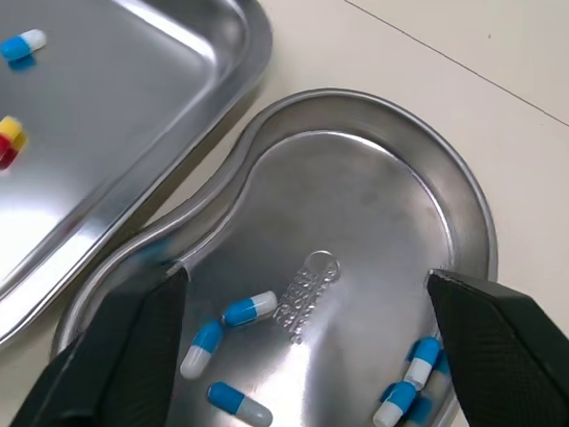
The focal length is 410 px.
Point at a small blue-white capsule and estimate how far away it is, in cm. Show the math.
Location: (228, 399)
Endpoints: (209, 388), (271, 422)
Span in pixels = sqrt((271 - 209)^2 + (422 - 388)^2) = 71 px
Real span: about 2.5 cm
Depth = focal length * real span / span in pixels = 410 * 2.5 / 71 = 14.4 cm
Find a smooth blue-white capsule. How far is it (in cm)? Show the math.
Location: (20, 46)
Endpoints: (1, 54), (45, 36)
Span in pixels = sqrt((45 - 1)^2 + (54 - 36)^2) = 48 px
Real span: about 2.2 cm
Depth = focal length * real span / span in pixels = 410 * 2.2 / 48 = 18.8 cm
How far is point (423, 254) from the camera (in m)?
0.18
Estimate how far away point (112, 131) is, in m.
0.18
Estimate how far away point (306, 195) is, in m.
0.18
